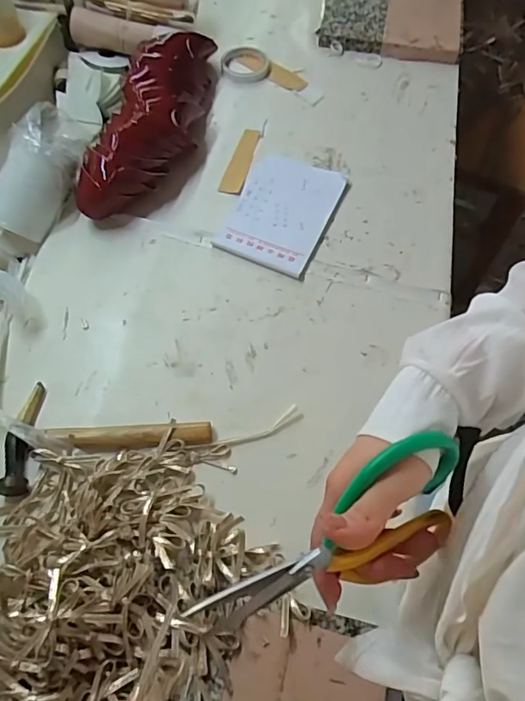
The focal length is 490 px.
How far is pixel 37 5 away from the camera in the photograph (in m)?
0.961

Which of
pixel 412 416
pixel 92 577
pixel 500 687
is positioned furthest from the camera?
pixel 92 577

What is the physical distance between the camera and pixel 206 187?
0.809 m

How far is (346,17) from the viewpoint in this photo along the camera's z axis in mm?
1020

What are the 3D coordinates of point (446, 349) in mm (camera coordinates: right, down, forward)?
(128, -1, 343)

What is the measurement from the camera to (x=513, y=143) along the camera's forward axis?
47.59 inches

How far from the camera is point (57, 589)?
475 millimetres

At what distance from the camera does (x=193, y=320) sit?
0.695 m

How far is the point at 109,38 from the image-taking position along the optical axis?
0.962 metres

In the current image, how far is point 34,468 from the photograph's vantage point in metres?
0.593

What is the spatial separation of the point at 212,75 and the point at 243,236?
1.342 ft

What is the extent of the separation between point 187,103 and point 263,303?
375 millimetres

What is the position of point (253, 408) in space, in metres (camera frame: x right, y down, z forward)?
(-0.012, 0.075, 0.637)

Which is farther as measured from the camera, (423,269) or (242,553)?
(423,269)

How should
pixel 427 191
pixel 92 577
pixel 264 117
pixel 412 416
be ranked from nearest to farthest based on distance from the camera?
pixel 412 416 → pixel 92 577 → pixel 427 191 → pixel 264 117

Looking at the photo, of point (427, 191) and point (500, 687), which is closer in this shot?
point (500, 687)

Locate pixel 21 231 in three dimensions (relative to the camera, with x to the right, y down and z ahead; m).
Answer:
(-0.356, -0.176, 0.729)

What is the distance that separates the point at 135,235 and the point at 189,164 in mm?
165

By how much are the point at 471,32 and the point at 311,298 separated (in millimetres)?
2195

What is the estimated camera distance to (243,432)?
24.41 inches

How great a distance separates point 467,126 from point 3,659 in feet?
4.334

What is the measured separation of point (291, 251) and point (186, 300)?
17.6 centimetres

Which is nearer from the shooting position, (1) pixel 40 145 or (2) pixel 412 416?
(2) pixel 412 416
